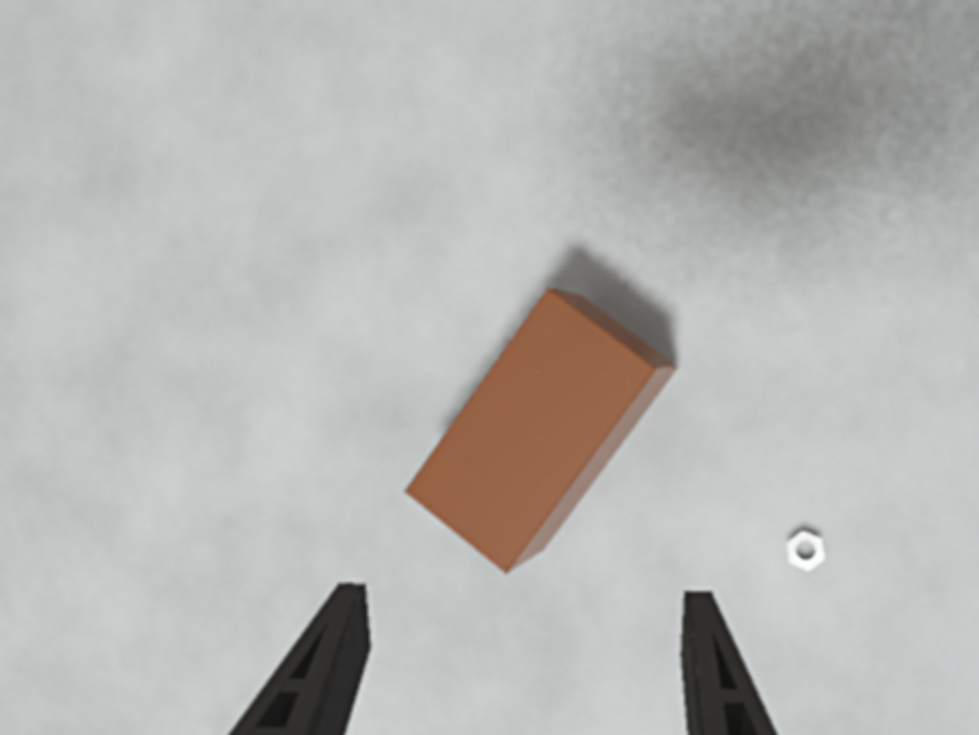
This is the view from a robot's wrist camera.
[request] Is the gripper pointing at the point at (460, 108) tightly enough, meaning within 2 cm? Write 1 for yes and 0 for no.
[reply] 0
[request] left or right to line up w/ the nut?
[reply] Right.
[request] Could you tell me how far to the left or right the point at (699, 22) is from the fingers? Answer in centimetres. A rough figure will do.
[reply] Right: 5 cm.
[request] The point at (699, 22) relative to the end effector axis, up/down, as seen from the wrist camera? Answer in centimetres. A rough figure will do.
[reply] Up: 4 cm.
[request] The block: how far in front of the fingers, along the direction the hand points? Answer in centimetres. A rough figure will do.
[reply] Approximately 23 cm.
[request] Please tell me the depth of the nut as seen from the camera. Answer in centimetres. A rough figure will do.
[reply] Approximately 44 cm.
